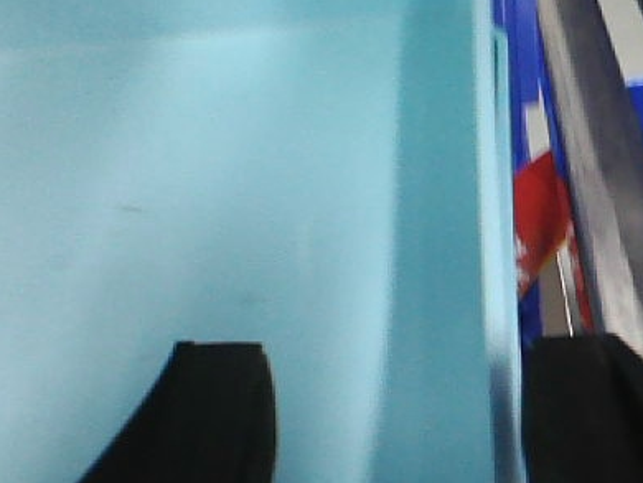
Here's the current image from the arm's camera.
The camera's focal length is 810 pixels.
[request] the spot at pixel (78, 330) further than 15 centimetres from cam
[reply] Yes
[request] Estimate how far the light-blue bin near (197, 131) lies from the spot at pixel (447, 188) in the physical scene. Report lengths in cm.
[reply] That's roughly 9.6 centimetres.
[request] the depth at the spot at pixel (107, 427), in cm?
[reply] I'd estimate 26.6 centimetres.
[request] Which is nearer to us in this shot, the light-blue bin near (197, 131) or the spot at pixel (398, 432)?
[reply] That would be the spot at pixel (398, 432).
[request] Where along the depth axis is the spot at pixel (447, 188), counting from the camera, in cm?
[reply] It's about 27.8 centimetres away.
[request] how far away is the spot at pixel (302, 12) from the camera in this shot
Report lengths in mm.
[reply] Somewhere near 306 millimetres.
